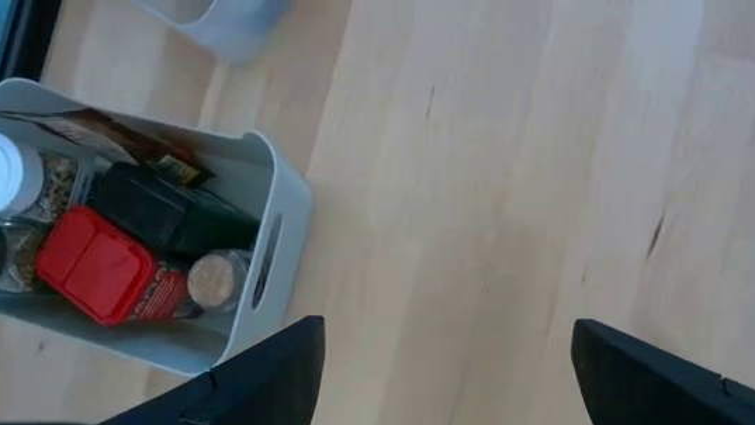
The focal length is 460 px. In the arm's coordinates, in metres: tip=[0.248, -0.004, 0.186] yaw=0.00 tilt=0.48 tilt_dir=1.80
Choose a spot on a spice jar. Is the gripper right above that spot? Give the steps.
Spice jar: pixel (14, 180)
Where the gripper would land: (457, 321)
Offset right in the picture ≈ -0.226 m
Offset up in the picture ≈ 0.074 m
Picture right, in the arm's axes = (cos(yaw), sin(yaw)) = (cos(0.00), sin(0.00)) = (1.000, 0.000)
Picture up, in the arm's axes = (-sin(yaw), cos(yaw)) = (0.000, 1.000)
Move = offset right · picture right + offset up · picture up = -0.226 · (1.000, 0.000) + 0.074 · (0.000, 1.000) = (-0.226, 0.074) m
Goal = tip + move = (0.248, -0.004) + (-0.226, 0.074) = (0.022, 0.070) m
Length of the move = √((-0.226)² + 0.074²) = 0.238 m
Lined up (within 0.02 m)? 0.238 ≥ 0.02, so no
